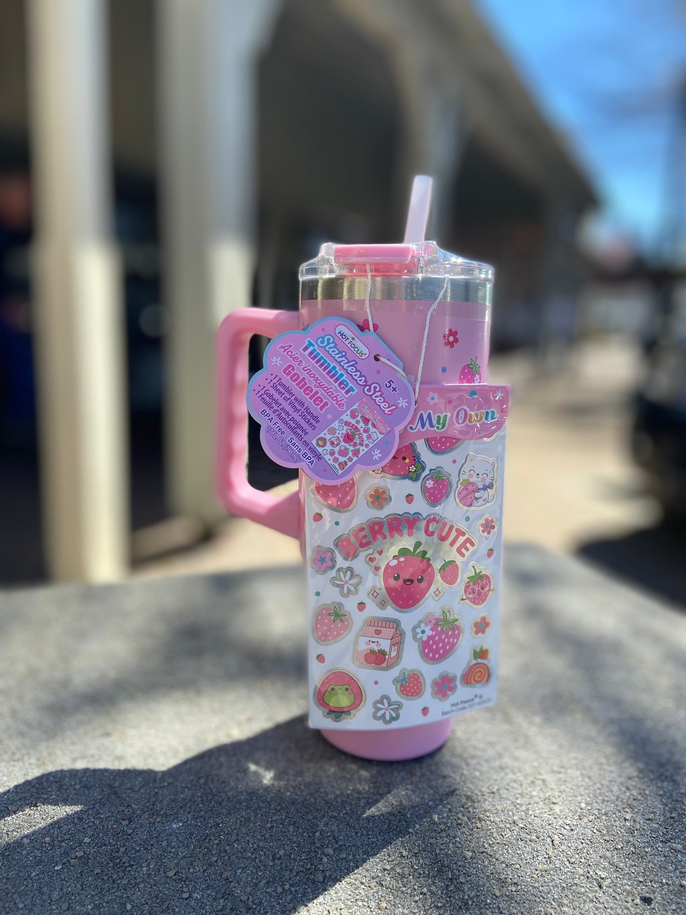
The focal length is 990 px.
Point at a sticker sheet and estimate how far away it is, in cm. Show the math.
Location: (409, 580)
Endpoints: (370, 729), (483, 385)
Size in pixels = sqrt((483 - 370)**2 + (729 - 385)**2) = 362 px
Actual size ~ 18.2 cm
Depth = focal length * actual size / size in pixels = 990 * 18.2 / 362 = 49.8 cm
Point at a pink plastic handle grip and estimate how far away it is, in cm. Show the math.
Location: (239, 420)
Endpoints: (240, 309), (252, 519)
Size in pixels = sqrt((252 - 240)**2 + (519 - 309)**2) = 210 px
Actual size ~ 11.5 cm
Depth = focal length * actual size / size in pixels = 990 * 11.5 / 210 = 54.2 cm
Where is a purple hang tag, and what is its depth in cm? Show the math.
Location: (329, 400)
Endpoints: (273, 339), (388, 458)
Size in pixels = sqrt((388 - 273)**2 + (458 - 339)**2) = 165 px
Actual size ~ 7.9 cm
Depth = focal length * actual size / size in pixels = 990 * 7.9 / 165 = 47.4 cm
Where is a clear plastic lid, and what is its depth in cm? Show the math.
Location: (393, 261)
Endpoints: (304, 263), (492, 269)
Size in pixels = sqrt((492 - 304)**2 + (269 - 263)**2) = 188 px
Actual size ~ 9.0 cm
Depth = focal length * actual size / size in pixels = 990 * 9.0 / 188 = 47.4 cm
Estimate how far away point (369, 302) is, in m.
0.476
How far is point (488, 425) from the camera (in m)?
0.497
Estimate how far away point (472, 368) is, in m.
0.500
